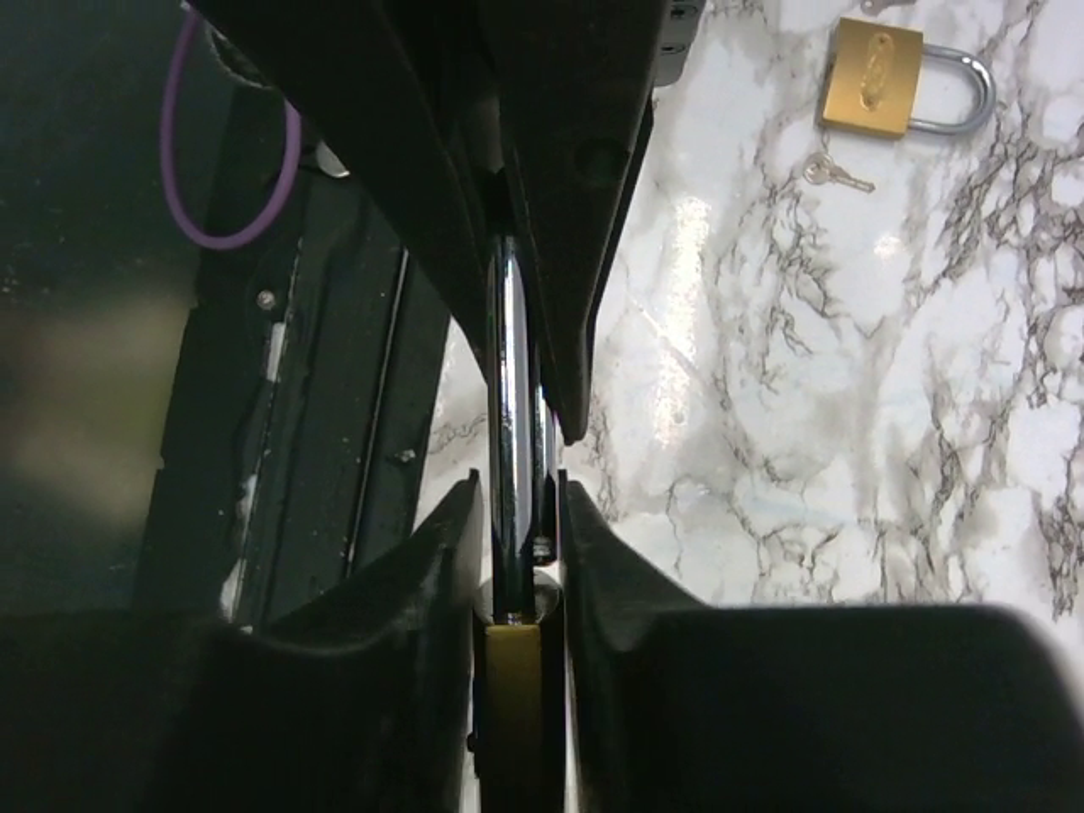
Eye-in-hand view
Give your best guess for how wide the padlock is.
approximately 0.064 meters
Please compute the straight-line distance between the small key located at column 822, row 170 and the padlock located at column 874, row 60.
approximately 0.069 meters
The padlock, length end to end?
approximately 0.105 meters
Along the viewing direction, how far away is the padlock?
approximately 0.394 meters
